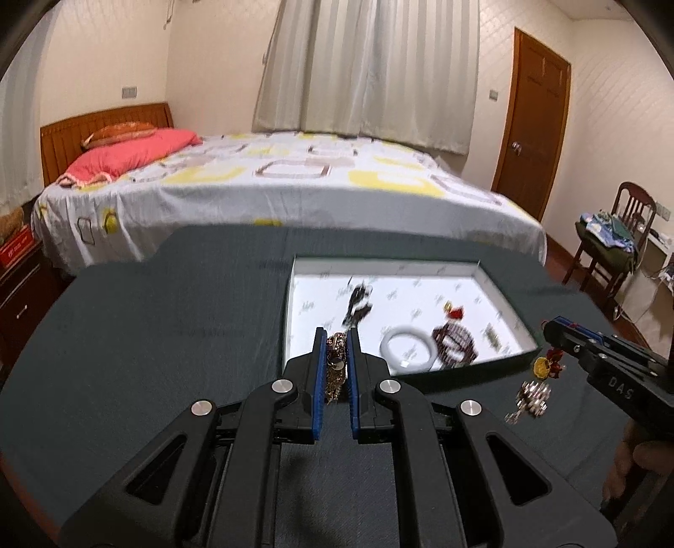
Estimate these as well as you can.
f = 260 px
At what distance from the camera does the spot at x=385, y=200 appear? About 595 mm from the camera.
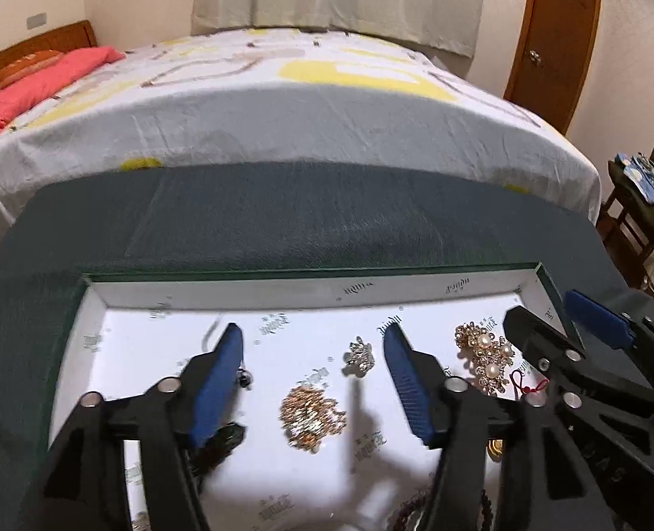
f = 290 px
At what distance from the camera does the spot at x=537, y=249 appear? About 260 mm from the camera.
